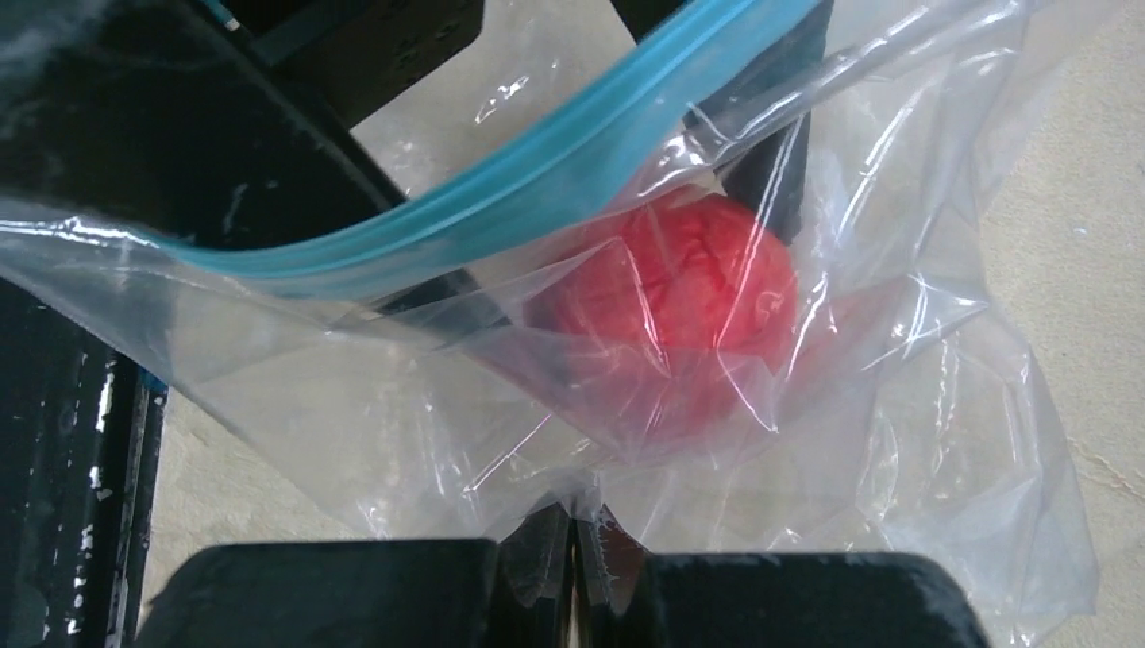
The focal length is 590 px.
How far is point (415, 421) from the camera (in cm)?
19.3
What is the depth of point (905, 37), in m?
0.184
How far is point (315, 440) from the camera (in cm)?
19.0
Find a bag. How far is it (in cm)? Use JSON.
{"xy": [781, 158], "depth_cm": 12.1}
